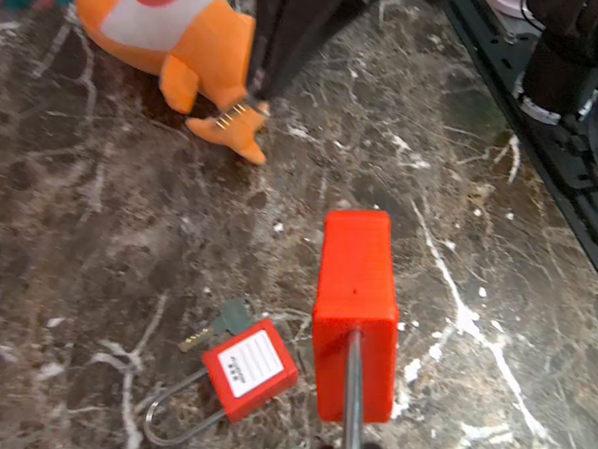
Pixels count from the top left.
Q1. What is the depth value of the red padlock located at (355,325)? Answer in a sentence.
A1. The depth is 4.0 inches.

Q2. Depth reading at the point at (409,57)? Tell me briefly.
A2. Approximately 18.0 inches.

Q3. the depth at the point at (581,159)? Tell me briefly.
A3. Close to 14.3 inches.

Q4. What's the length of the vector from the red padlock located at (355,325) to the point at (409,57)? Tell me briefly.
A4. Best guess: 16.4 inches.

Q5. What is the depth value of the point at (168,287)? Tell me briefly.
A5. Somewhere near 12.8 inches.

